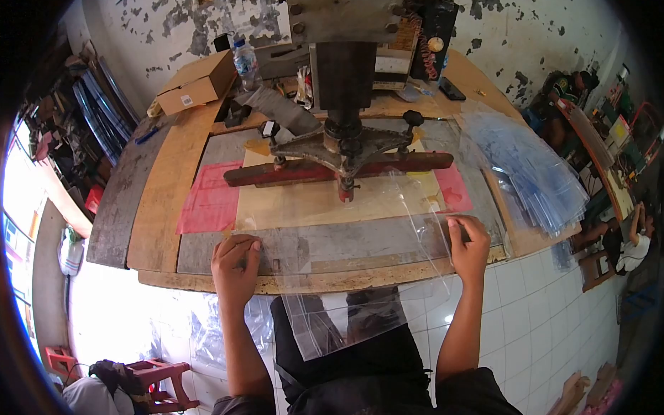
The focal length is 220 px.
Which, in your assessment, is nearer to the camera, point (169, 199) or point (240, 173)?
point (240, 173)

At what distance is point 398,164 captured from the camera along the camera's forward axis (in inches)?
16.34

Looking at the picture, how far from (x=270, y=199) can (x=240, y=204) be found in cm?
6.9

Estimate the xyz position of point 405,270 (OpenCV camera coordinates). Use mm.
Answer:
(134, 116, 374)

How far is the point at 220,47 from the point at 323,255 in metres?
1.117

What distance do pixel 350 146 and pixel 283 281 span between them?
25.6 centimetres

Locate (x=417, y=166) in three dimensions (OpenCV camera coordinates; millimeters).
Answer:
(176, -85, 421)

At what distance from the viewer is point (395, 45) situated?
15.74 inches

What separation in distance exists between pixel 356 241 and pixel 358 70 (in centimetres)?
28.7

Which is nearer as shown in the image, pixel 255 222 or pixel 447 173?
pixel 255 222

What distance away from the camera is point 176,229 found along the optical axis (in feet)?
1.371

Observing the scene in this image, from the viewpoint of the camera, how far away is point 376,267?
38.0 cm

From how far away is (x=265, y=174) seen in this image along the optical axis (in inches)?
16.04

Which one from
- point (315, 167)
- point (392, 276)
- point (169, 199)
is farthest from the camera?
point (169, 199)

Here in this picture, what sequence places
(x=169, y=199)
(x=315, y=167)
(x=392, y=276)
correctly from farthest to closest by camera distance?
(x=169, y=199) → (x=315, y=167) → (x=392, y=276)

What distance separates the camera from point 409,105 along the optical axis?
1.961 feet

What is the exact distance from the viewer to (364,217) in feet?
1.388

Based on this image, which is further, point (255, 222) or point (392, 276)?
point (255, 222)

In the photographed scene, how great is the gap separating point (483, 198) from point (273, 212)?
0.479 meters

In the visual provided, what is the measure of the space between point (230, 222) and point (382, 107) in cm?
51.6

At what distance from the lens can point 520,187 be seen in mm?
423

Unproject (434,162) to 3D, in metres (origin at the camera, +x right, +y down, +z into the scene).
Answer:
(0.216, -0.095, 0.419)

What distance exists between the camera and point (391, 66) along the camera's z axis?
454 mm
